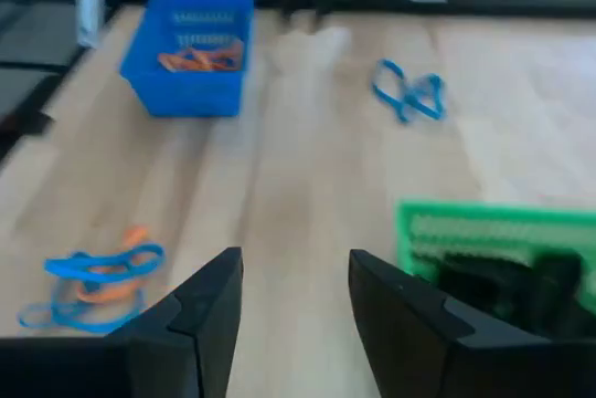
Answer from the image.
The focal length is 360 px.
In this photo, the way the blue basket located at (x=200, y=23) must go, left or right, to reach the green basket located at (x=472, y=228) is right.
the on-screen vertical direction for getting the green basket located at (x=472, y=228) to the blue basket located at (x=200, y=23) is up
the depth move for the green basket located at (x=472, y=228) to reach the blue basket located at (x=200, y=23), relative to the camera, is farther
